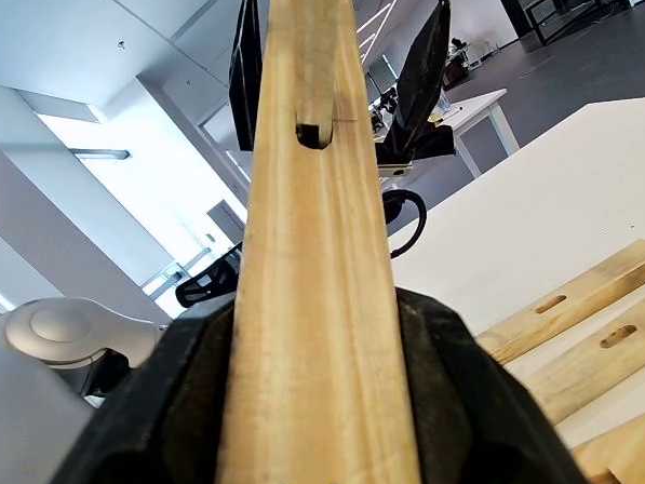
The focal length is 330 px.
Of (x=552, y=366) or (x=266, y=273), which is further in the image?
(x=552, y=366)

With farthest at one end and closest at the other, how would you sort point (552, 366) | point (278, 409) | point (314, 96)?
1. point (552, 366)
2. point (314, 96)
3. point (278, 409)

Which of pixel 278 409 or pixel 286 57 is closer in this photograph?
pixel 278 409

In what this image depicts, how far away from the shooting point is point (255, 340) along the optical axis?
72mm

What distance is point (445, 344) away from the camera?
0.211ft

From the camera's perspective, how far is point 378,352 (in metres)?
0.071

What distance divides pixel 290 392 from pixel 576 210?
50.9cm

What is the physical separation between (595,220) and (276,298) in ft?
1.533

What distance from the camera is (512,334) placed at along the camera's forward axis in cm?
29.7

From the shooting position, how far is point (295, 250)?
3.27 inches

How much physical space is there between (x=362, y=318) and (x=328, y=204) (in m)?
0.032

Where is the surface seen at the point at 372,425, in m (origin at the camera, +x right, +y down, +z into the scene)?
(0.010, 0.037, 0.064)

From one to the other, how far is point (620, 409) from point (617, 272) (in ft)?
0.419

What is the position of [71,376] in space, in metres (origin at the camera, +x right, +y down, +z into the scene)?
(-0.205, 0.110, 0.263)

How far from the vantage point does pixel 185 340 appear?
6.7cm

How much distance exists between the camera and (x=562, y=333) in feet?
0.929

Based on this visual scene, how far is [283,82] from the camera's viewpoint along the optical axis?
0.108m

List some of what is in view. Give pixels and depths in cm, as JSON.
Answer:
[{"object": "empty notch", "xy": [316, 134], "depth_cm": 9.7}]
